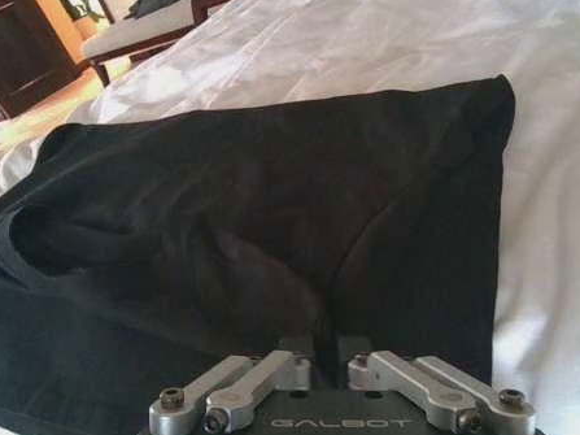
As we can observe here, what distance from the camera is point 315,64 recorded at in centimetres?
61.5

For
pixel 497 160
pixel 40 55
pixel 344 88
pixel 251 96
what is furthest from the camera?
pixel 40 55

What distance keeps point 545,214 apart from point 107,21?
16.608 feet

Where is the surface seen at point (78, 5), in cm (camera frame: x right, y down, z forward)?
(-214.3, -214.6, 521.5)

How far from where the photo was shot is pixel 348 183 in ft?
1.164

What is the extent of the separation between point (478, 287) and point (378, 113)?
0.189 metres

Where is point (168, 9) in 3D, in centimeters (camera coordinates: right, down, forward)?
(-85.1, -145.0, 359.0)

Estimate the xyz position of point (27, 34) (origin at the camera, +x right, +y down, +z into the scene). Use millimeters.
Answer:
(-2370, -1656, 4650)

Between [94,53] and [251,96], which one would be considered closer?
[251,96]

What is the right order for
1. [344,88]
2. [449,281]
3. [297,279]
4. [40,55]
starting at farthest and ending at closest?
[40,55]
[344,88]
[297,279]
[449,281]

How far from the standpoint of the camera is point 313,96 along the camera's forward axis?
0.534m

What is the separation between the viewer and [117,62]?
14.517 feet

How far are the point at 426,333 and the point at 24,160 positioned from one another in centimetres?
64.0

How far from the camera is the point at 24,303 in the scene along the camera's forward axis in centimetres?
40.1

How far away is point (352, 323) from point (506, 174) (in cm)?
14.5

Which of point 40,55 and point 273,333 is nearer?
point 273,333

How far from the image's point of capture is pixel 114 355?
0.316 m

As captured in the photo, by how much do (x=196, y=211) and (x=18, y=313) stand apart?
160mm

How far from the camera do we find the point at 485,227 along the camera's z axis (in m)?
0.288

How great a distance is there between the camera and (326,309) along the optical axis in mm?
276

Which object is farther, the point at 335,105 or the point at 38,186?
the point at 38,186

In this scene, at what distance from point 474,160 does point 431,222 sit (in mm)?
62

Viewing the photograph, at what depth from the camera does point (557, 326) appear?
0.228 metres
